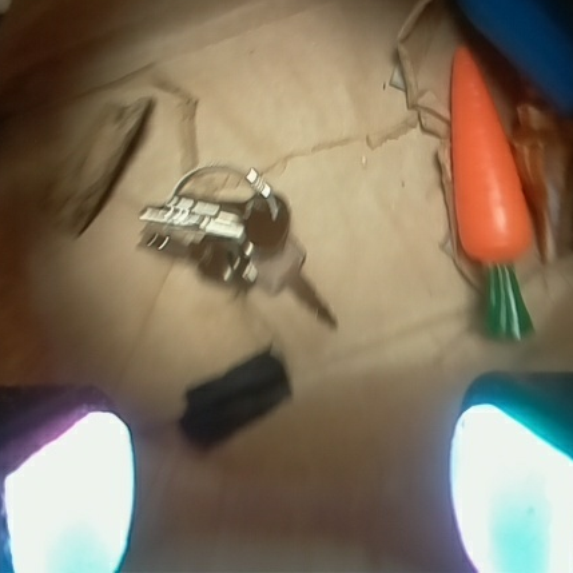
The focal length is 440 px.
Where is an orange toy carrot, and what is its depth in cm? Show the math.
Position in the image: (493, 218)
Edge pixels: (453, 60), (522, 336)
Size in pixels = √((522 - 453)² + (336 - 60)²) = 284 px
True size ≈ 12.9 cm
Distance = focal length · true size / size in pixels = 440 · 12.9 / 284 = 20.0 cm
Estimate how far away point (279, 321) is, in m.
0.205
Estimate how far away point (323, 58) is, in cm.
20.1
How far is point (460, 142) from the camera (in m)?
0.189
